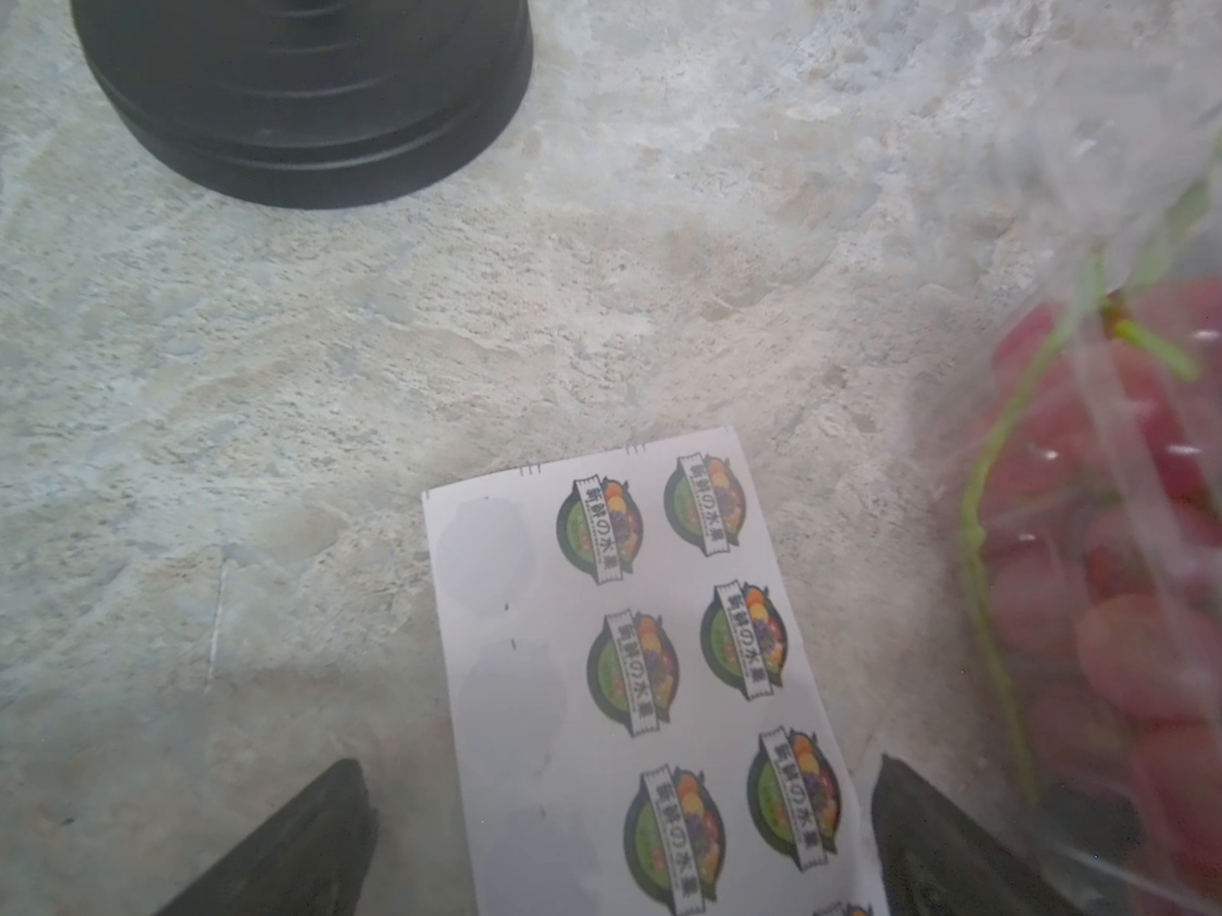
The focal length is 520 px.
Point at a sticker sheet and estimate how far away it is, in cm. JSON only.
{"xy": [656, 785], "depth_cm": 10.1}
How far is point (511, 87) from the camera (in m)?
0.15
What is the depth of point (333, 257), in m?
0.13
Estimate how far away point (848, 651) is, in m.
0.11
